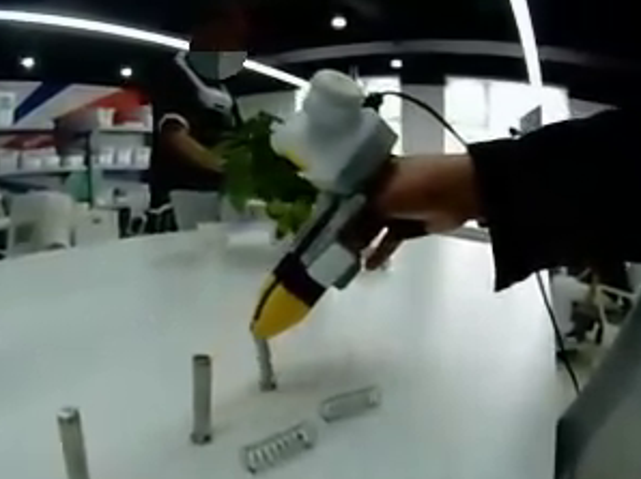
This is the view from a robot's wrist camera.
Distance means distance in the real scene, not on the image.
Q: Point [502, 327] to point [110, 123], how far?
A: 468.3 centimetres
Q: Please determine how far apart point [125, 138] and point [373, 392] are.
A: 471.8 centimetres
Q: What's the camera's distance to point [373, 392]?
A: 35.0 centimetres
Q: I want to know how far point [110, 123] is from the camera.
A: 438.7 centimetres
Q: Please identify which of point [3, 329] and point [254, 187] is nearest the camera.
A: Point [3, 329]
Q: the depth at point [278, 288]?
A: 32.4 centimetres
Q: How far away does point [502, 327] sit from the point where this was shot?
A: 62.1 centimetres
